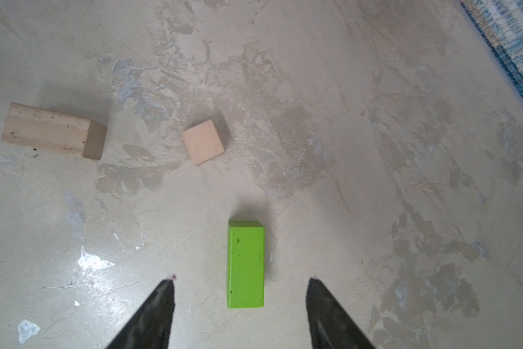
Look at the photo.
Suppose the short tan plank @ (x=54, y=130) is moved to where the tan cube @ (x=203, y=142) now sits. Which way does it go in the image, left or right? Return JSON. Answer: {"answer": "right"}
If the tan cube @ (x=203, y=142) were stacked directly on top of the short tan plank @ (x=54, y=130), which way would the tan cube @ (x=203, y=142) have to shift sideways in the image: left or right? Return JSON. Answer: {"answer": "left"}
